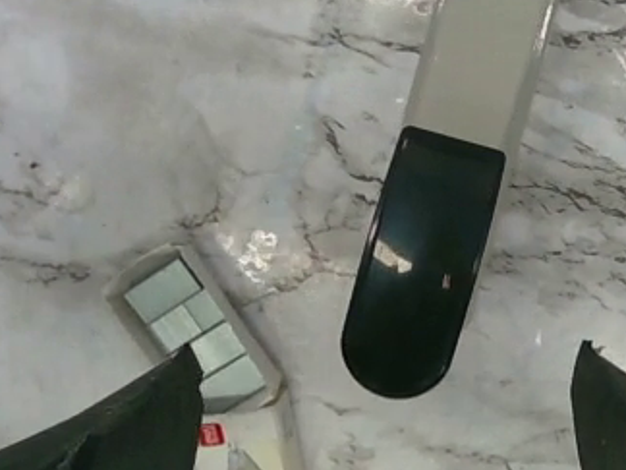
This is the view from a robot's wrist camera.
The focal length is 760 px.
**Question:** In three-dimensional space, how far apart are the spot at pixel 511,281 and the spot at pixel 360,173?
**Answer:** 5.8 centimeters

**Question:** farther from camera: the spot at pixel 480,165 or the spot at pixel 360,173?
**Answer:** the spot at pixel 360,173

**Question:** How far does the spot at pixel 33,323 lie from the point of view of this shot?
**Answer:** 27.4 centimeters

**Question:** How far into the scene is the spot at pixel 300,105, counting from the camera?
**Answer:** 23.6 centimeters

